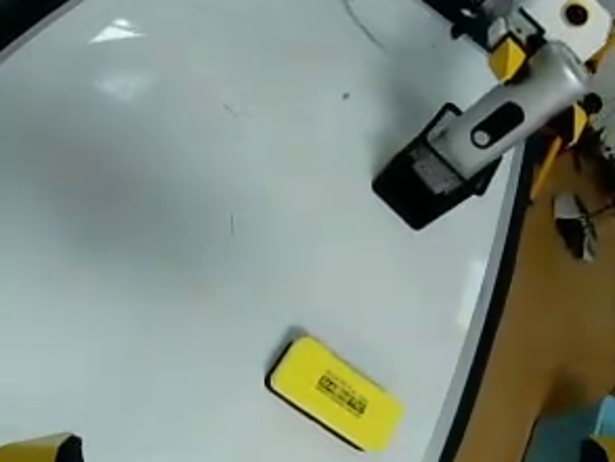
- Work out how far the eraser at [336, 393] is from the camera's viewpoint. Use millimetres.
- 332 mm
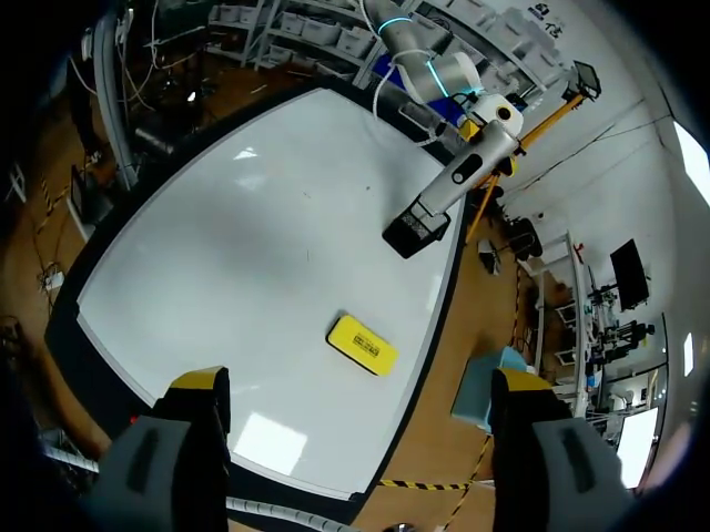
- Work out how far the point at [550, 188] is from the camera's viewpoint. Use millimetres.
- 1857 mm
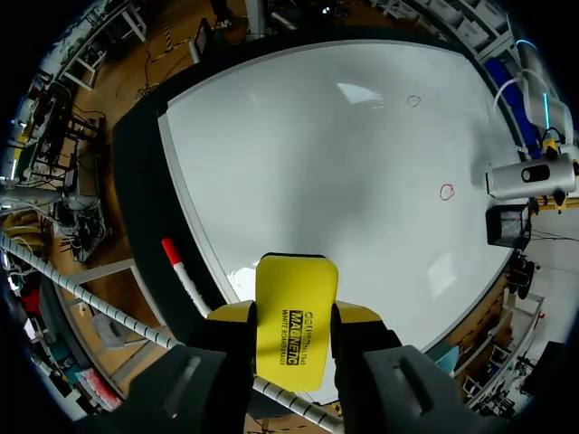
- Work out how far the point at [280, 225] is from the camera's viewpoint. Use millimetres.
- 222 mm
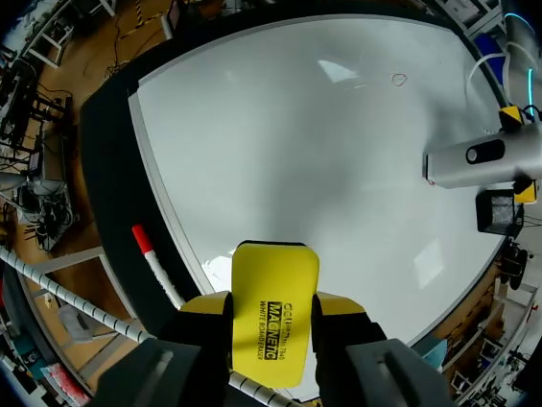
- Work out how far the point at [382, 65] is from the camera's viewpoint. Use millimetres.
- 227 mm
